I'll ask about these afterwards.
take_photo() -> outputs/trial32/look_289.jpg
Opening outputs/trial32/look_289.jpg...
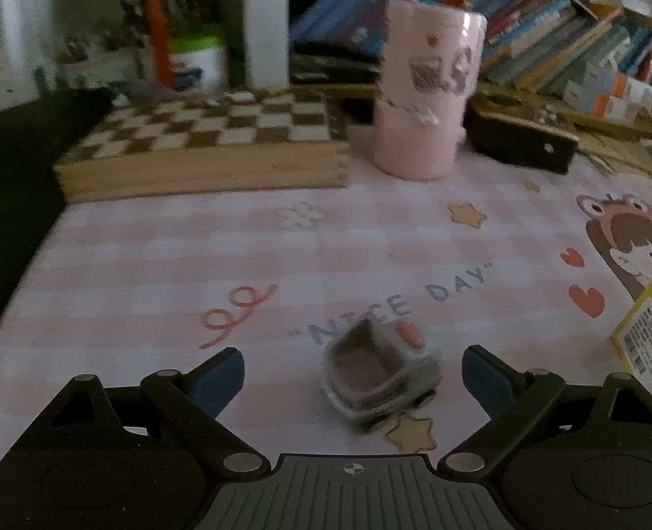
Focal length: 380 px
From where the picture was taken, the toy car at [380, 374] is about 165 millimetres away.
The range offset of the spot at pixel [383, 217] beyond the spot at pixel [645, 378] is 133 millimetres.
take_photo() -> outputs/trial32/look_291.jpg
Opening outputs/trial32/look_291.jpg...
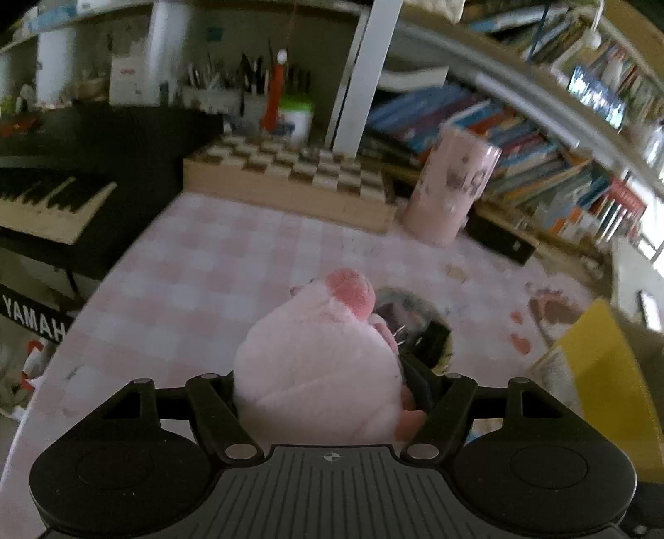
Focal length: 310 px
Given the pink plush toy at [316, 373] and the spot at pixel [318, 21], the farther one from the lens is the spot at pixel [318, 21].
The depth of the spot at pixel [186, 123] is 412 millimetres.
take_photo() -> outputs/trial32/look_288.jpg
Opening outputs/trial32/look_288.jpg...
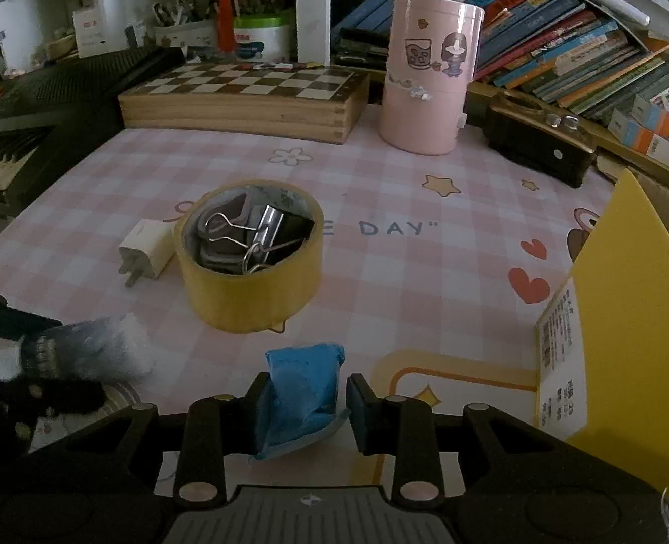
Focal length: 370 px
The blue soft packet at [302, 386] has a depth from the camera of 131 millimetres.
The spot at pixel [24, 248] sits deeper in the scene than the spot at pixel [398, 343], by 41 millimetres.
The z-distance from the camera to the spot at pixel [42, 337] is 143 millimetres.
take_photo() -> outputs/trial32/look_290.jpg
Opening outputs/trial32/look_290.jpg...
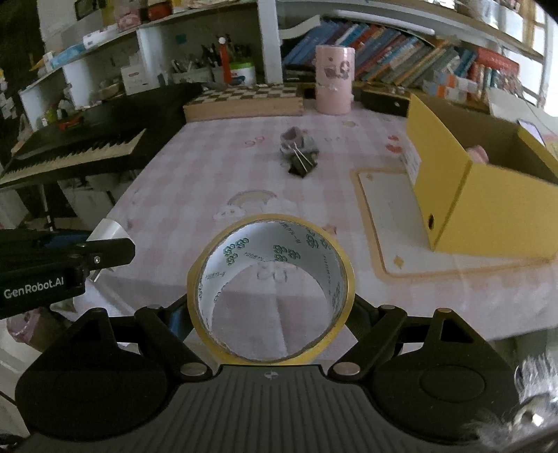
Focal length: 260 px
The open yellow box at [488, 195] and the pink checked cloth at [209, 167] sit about 392 millimetres from each other.
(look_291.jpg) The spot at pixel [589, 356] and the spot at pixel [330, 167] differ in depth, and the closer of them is the spot at pixel [589, 356].
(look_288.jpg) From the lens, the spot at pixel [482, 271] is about 251 millimetres away.
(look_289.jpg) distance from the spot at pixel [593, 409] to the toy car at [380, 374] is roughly 107 millimetres
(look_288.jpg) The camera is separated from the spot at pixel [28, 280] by 220 millimetres.
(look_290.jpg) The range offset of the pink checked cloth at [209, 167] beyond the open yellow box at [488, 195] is 233 millimetres.
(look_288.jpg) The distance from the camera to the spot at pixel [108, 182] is 314 millimetres.
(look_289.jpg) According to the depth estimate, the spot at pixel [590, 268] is 265 millimetres from the camera.
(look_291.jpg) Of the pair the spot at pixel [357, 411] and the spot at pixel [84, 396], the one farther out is the spot at pixel [84, 396].
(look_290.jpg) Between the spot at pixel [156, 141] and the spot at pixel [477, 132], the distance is 624 millimetres.
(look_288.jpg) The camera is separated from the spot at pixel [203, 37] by 586 millimetres.
